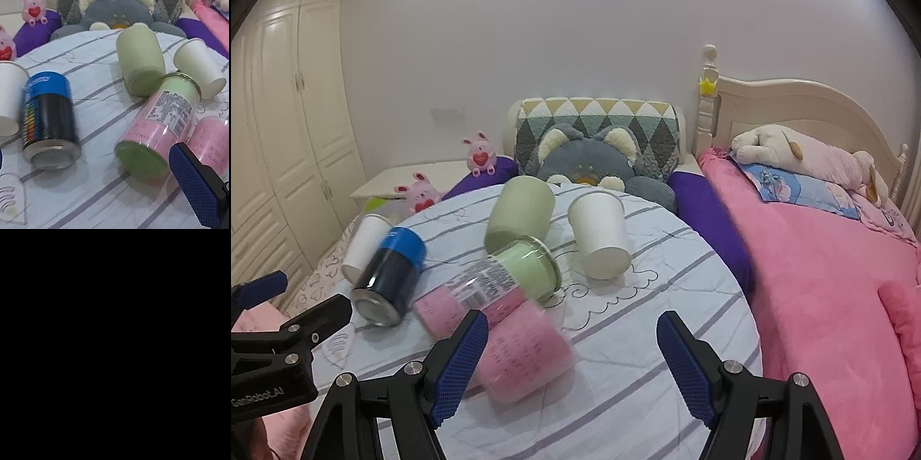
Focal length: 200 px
Distance from camera to the green cup at <139, 64>: does it exceed 0.1 m? Reply YES or NO.
Answer: YES.
Taking the pink cup at <214, 144> as the closer one, how much farther is the spot at <215, 9>?
Answer: 0.822 m.
distance camera the striped cloth at <88, 224>
Answer: 0.187 m.
How far from the camera would you say the spot at <207, 3> is?
Answer: 1.039 m.
i need the depth for the spot at <106, 172>
Answer: 0.229 m.
Where along the depth axis is the white paper cup at <1, 96>, counting from the camera?
Answer: 0.223 m.
Could you tell me how far apart the white paper cup at <1, 96> and the striped cloth at <88, 224> really are?
Answer: 0.182 m.
Along the viewing direction, how far away is the spot at <66, 225>?
Answer: 0.183 m.
